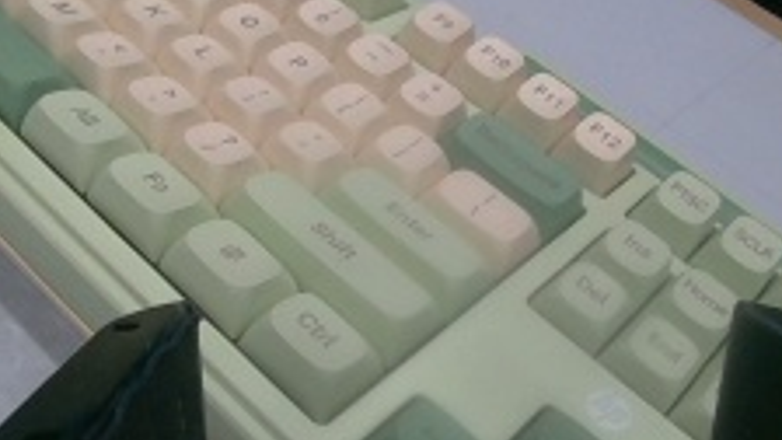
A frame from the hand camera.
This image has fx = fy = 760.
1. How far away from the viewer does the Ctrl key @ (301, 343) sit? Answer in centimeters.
13.8 cm or so.
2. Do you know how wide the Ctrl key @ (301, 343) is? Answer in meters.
0.023 m
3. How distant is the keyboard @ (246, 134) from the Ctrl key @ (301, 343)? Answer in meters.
Around 0.062 m.
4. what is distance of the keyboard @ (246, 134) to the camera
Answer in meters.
Around 0.174 m.
